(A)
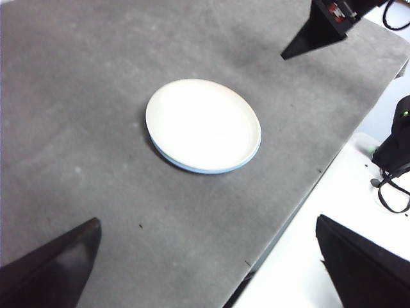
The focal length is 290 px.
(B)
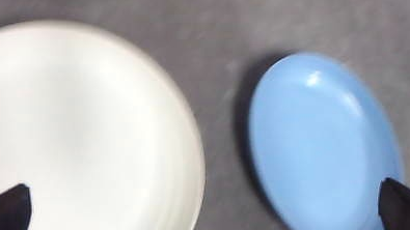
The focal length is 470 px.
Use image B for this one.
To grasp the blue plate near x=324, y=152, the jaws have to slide right.
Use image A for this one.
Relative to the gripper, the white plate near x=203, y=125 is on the left.
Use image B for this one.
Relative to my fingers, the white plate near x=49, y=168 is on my left.
